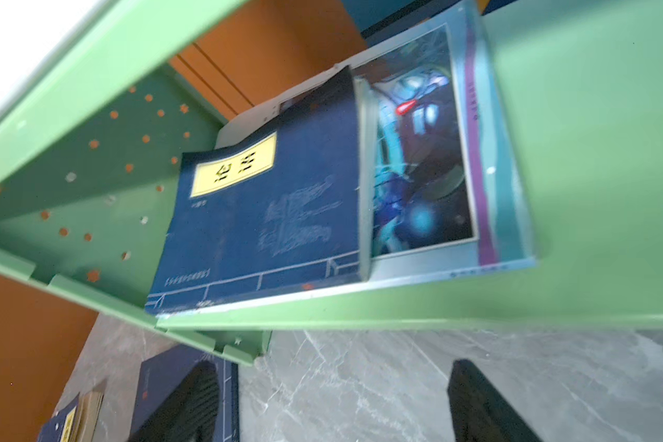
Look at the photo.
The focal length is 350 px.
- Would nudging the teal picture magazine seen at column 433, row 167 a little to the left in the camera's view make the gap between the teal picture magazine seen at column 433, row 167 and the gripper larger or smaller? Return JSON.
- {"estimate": "smaller"}
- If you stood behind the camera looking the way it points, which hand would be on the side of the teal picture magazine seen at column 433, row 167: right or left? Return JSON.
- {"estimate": "right"}
